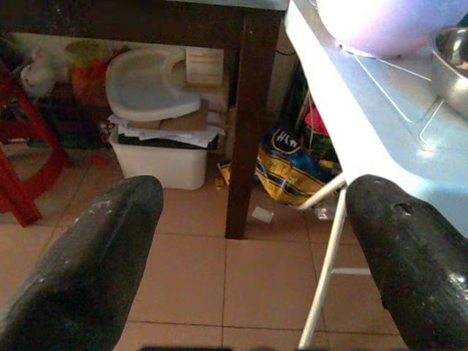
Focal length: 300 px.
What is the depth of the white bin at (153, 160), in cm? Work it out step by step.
Physical span ≈ 30.1 cm
Edges: (114, 150), (205, 174)
Apparent span = √((205 − 114)² + (174 − 150)²) = 94 px
Depth = focal length × physical span / apparent span = 300 × 30.1 / 94 = 96.1 cm
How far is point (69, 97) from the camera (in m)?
1.07
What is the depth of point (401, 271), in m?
0.07
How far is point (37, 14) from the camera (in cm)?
50.0
